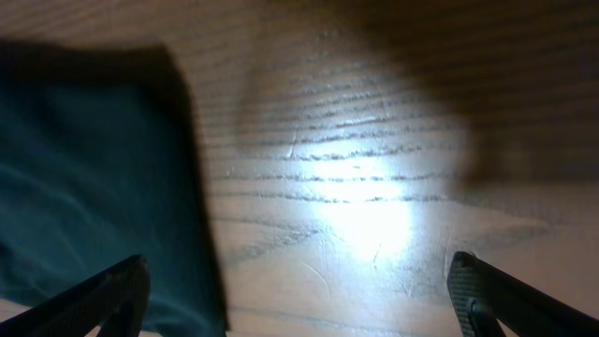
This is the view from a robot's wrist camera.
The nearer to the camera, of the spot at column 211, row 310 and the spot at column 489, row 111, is the spot at column 489, row 111.
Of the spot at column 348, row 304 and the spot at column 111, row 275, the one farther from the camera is the spot at column 348, row 304.
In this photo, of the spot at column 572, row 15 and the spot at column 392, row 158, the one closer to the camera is the spot at column 572, row 15.
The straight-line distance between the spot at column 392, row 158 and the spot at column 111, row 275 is 3.7 in.
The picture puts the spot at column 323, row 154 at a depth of 4.6 in.
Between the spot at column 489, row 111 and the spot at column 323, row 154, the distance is 2.2 in.
